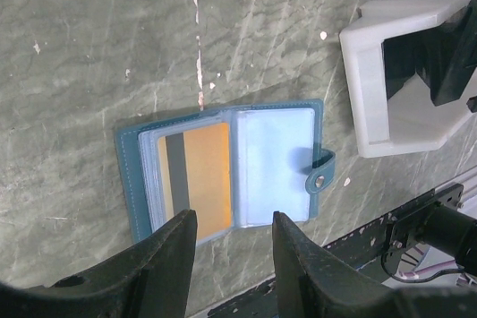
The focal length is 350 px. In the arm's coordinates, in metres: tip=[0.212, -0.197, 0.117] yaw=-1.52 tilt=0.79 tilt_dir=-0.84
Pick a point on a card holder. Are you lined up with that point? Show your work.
Card holder: at (237, 164)
Spot straight below the gripper: (157, 157)
Error right in the picture ≈ 0.063 m
Error up in the picture ≈ -0.021 m
Picture right, in the arm's axes = (cos(yaw), sin(yaw)) = (cos(-1.52), sin(-1.52)) = (0.051, -0.999)
Picture up, in the arm's axes = (-sin(yaw), cos(yaw)) = (0.999, 0.051)
Move = error right × picture right + error up × picture up = 0.063 × (0.051, -0.999) + (-0.021) × (0.999, 0.051) = (-0.018, -0.064) m
New position = tip + move = (0.212, -0.197) + (-0.018, -0.064) = (0.194, -0.261) m
Length of the move = √((-0.018)² + (-0.064)²) = 0.066 m
Lined up (within 0.02 m)? 0.066 ≥ 0.02, so no
